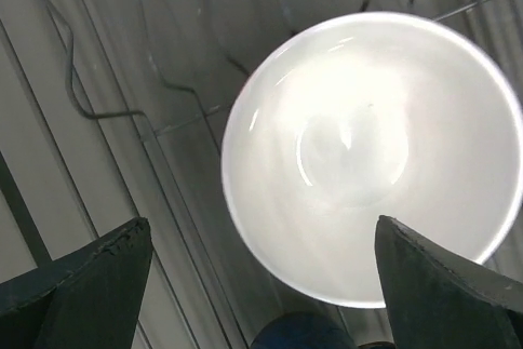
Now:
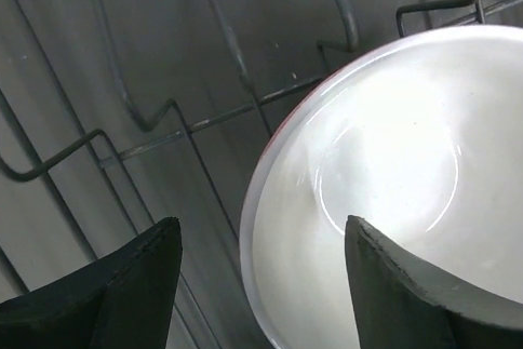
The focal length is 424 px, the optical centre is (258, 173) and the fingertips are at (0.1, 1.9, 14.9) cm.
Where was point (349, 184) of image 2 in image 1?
[323, 155]
